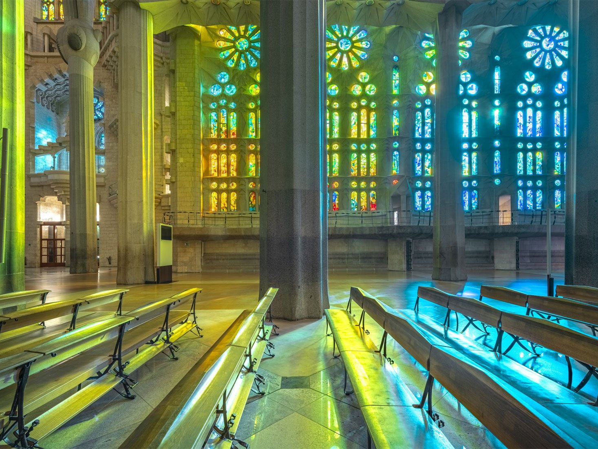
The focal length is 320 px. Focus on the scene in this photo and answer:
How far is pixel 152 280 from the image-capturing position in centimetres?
1345

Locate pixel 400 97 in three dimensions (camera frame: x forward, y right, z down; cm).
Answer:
(2535, 810, -1016)

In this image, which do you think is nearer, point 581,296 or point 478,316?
point 478,316

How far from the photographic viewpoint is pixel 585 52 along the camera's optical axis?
24.2 feet

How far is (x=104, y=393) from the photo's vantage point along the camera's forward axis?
3.19 meters

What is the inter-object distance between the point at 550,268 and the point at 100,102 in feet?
129

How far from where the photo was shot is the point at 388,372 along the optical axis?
2934 mm

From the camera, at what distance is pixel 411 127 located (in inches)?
993

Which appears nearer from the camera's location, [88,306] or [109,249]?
[88,306]

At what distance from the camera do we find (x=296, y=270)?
23.1ft

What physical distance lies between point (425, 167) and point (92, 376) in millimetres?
26538

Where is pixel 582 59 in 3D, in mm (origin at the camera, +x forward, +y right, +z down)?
(7416, 6615, -3837)

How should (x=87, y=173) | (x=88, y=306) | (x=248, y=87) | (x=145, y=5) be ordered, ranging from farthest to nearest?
(x=248, y=87) > (x=87, y=173) > (x=145, y=5) > (x=88, y=306)

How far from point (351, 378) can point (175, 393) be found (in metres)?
1.62

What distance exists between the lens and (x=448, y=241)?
14.7m

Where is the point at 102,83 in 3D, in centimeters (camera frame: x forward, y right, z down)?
(2691, -1676, -1199)

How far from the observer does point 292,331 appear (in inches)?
238

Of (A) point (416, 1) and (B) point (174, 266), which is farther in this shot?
(B) point (174, 266)

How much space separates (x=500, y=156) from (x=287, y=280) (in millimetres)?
26156

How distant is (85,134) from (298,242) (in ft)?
60.1

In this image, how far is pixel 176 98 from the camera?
22.6 m

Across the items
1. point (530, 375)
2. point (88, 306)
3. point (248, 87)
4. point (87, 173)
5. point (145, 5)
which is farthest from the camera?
point (248, 87)

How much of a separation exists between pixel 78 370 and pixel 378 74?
27598mm
